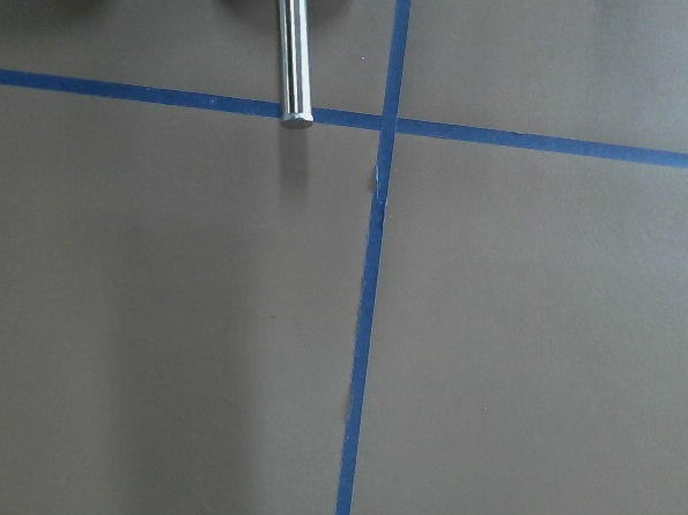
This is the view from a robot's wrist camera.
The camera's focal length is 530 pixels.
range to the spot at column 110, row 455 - 360 mm
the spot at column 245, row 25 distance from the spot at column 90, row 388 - 263 mm
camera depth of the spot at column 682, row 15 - 368 mm
